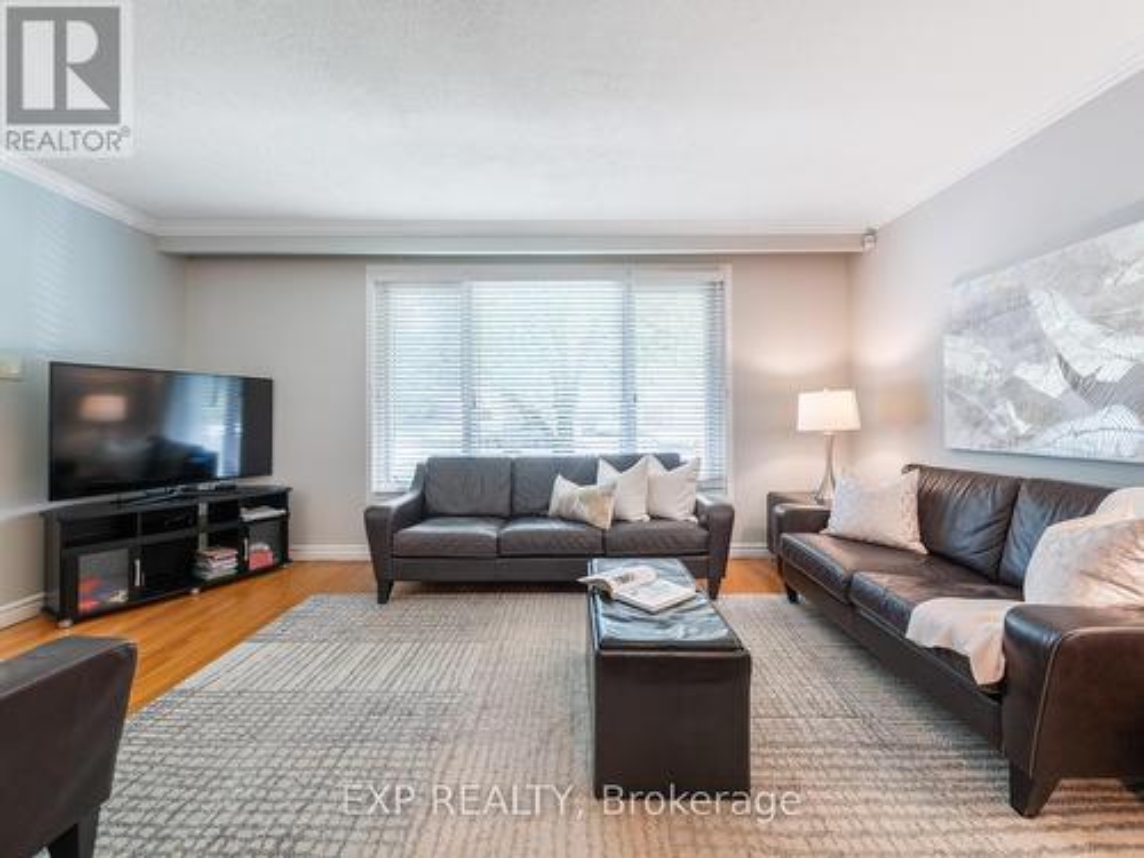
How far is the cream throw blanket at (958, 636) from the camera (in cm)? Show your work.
Opposite edges: (905, 636), (1003, 636)
True size ≈ 32.6 cm
Size in the image = 1003 − 905 = 98 px
Focal length ≈ 540 px
Depth = focal length × true size ÷ size in the image = 540 × 32.6 ÷ 98 = 179.6 cm
